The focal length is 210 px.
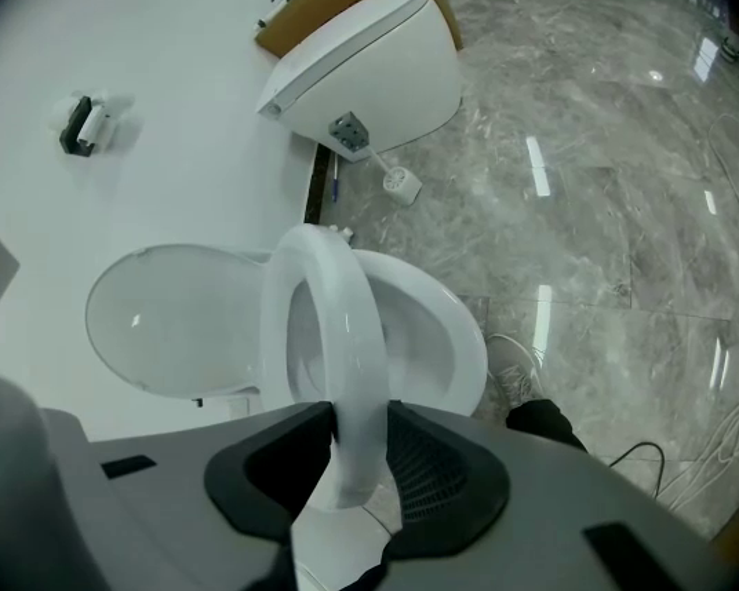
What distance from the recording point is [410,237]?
0.717 metres

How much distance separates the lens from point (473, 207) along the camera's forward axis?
590mm

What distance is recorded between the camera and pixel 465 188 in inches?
23.85

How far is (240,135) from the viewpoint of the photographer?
2.156 feet

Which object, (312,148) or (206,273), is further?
(312,148)

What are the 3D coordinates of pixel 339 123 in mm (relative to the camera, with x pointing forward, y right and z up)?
(426, -68, 425)

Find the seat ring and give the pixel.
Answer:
(332, 347)

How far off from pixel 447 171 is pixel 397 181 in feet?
0.588

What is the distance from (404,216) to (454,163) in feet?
0.851

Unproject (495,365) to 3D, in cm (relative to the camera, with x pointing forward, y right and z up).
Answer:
(51.2, 35.0, -19.2)

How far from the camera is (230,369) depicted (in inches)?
16.48

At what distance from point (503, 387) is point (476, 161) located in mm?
681

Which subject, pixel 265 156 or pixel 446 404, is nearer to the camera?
pixel 446 404

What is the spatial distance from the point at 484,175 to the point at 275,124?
92.8 centimetres

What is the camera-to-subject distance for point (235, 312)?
1.394ft

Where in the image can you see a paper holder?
(84, 127)

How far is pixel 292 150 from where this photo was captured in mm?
863

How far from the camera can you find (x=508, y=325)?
51.0cm

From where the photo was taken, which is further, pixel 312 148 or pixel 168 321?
pixel 312 148

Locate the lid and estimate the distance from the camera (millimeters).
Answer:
[173, 320], 339 millimeters
